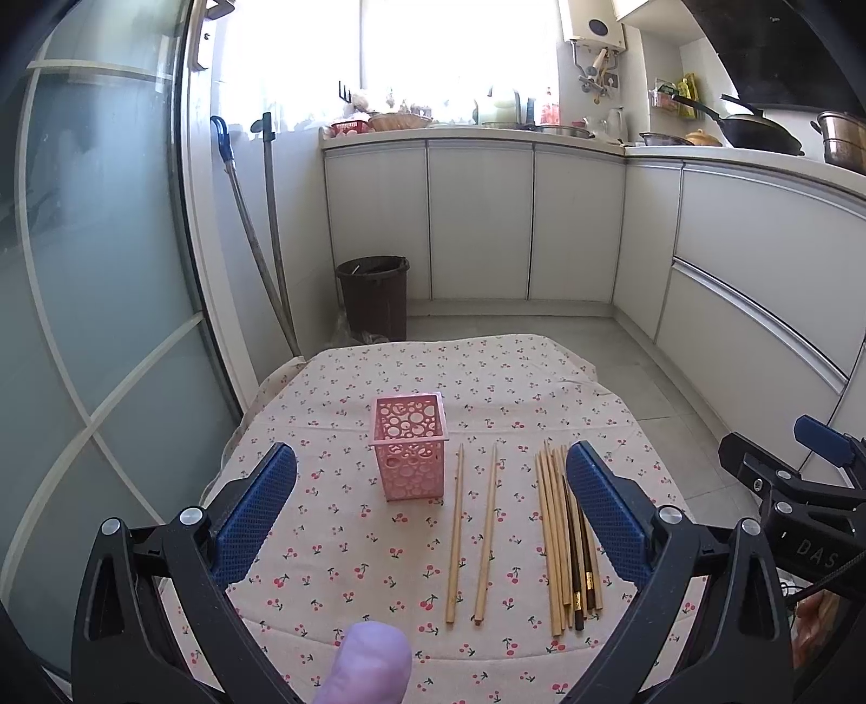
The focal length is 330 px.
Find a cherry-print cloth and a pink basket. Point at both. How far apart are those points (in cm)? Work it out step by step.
Cherry-print cloth: pixel (344, 555), depth ≈ 29.1 cm
Pink basket: pixel (413, 441), depth ≈ 30.2 cm
Gap across the image ≈ 14.7 cm
Depth gap = 30.2 − 29.1 = 1.1 cm
Straight-line distance = √(gap across the image² + depth gap²) = √(14.7² + 1.1²) = 14.7 cm
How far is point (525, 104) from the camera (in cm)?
127.7
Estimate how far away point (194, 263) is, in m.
0.37
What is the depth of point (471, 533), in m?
0.32
